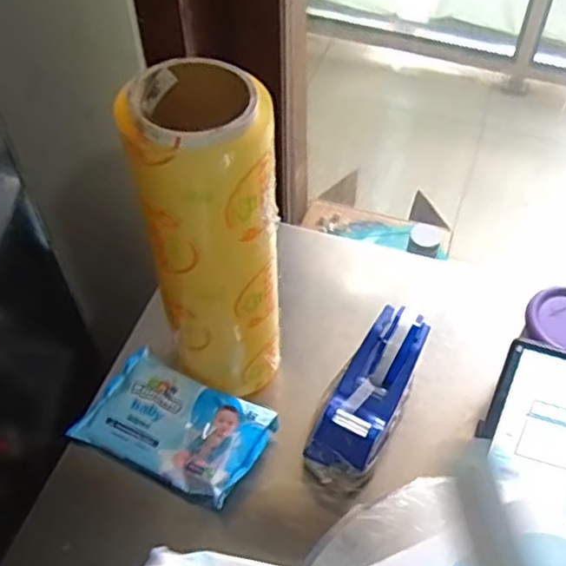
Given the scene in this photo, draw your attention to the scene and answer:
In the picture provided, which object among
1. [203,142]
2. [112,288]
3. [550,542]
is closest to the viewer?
[550,542]

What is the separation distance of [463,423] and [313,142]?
175.8 centimetres

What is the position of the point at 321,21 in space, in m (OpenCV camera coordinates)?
(0.143, -0.878, 2.404)

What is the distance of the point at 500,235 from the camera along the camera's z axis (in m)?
1.92

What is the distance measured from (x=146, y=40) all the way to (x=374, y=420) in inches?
18.46

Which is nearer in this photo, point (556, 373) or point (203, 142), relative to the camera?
point (203, 142)

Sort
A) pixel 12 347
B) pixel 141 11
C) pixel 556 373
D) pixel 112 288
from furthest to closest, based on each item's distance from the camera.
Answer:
pixel 12 347
pixel 112 288
pixel 141 11
pixel 556 373

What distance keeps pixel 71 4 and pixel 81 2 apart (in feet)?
0.04

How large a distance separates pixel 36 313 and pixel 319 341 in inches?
25.84

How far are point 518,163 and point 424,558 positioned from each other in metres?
1.89

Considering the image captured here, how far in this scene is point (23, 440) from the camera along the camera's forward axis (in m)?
1.07

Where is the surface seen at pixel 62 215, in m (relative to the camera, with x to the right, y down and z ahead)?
(-0.304, -0.088, 0.985)

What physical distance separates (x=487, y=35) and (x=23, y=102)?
6.181 feet

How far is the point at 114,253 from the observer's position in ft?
3.47

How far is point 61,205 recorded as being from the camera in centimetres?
97.6

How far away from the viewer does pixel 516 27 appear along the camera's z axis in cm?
229.8

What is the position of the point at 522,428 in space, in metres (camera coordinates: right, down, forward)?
(0.222, 0.135, 0.587)

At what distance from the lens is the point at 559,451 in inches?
22.89

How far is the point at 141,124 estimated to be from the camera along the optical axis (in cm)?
46.4

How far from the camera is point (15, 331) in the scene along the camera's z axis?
1224mm

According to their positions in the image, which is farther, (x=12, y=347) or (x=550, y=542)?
(x=12, y=347)

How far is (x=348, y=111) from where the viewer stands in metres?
2.36

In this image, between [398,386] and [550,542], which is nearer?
[550,542]
